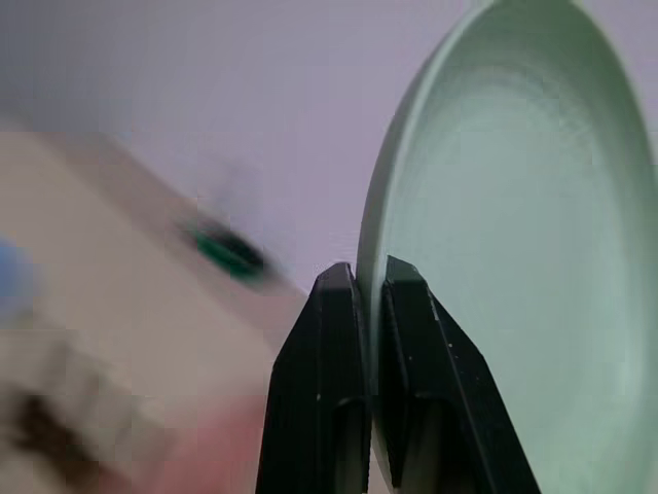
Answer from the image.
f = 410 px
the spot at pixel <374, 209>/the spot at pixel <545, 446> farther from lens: The spot at pixel <545, 446>
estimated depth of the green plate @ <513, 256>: 14.3cm
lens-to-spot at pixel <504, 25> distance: 12.3cm
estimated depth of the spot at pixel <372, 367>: 7.5cm
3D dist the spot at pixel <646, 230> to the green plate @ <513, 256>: 9.0cm
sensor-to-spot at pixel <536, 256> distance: 15.1cm
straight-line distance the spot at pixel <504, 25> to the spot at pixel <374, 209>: 8.6cm
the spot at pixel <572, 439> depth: 15.7cm
